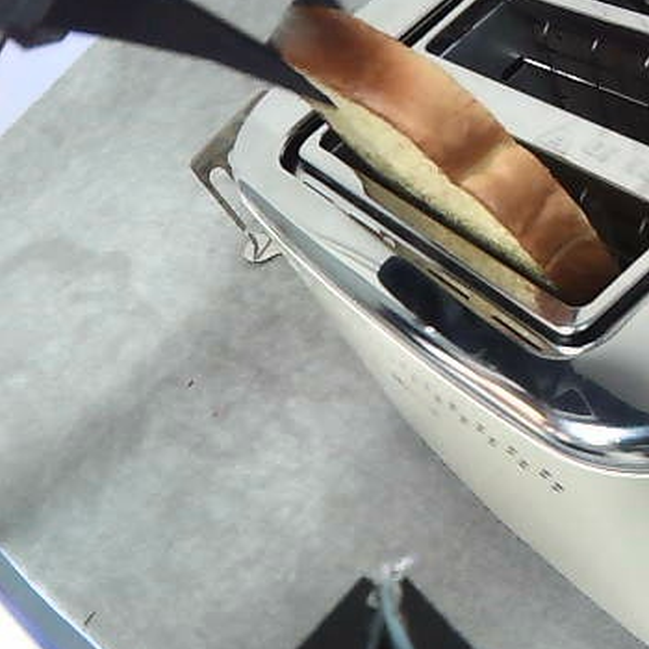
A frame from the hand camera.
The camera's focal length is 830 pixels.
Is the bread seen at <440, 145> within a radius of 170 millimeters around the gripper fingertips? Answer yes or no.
yes
